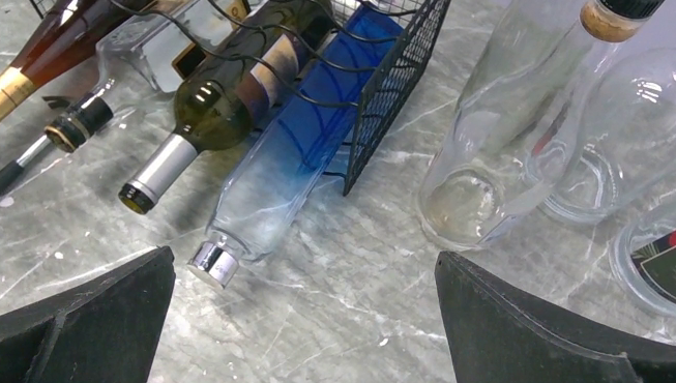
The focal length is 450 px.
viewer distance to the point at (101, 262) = 38 cm.
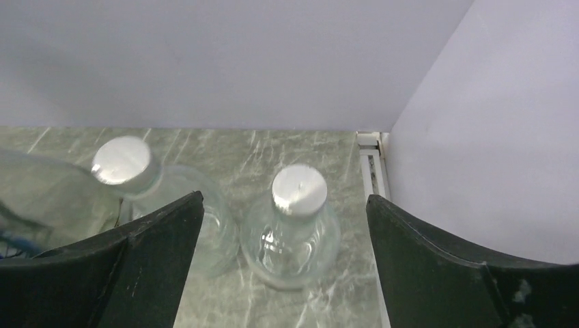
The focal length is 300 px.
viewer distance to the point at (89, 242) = 8 cm.
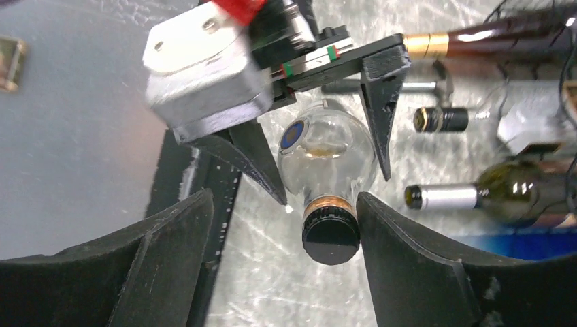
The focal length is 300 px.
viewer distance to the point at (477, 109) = 33 cm.
